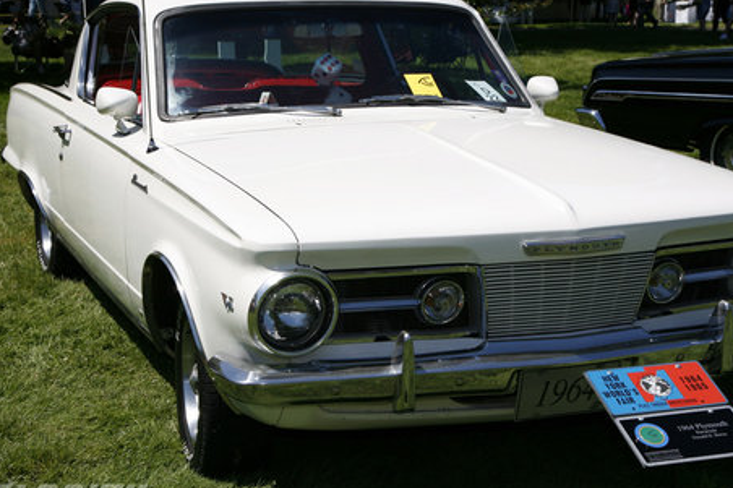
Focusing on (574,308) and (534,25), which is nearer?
(574,308)

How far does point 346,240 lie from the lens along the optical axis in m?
2.67

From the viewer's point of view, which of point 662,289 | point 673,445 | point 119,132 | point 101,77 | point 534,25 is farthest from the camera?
point 534,25

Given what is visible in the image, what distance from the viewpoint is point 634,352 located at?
9.59 ft

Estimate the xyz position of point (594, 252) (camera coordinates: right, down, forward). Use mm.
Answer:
(656, 23, 2845)

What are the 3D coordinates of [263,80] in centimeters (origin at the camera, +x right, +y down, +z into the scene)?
(-42, -67, 409)

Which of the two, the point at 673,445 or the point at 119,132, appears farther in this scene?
the point at 119,132

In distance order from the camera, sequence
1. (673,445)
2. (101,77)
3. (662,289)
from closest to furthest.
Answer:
(673,445) → (662,289) → (101,77)

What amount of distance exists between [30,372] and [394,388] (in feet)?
6.98

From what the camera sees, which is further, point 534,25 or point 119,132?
point 534,25

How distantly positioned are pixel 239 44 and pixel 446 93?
36.0 inches

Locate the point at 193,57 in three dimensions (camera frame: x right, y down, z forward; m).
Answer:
(-0.69, -0.74, 3.97)

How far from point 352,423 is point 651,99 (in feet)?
17.8

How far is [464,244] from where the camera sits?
2754 mm

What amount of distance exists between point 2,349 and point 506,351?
2625 mm

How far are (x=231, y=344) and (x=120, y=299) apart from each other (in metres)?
1.29

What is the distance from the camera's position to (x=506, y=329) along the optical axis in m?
2.89

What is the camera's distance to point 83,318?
4832 mm

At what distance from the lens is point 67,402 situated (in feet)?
13.0

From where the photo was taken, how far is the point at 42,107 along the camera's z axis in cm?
521

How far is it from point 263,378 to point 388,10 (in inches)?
86.1

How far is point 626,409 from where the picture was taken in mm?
2688

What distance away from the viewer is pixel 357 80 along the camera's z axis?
4185 mm
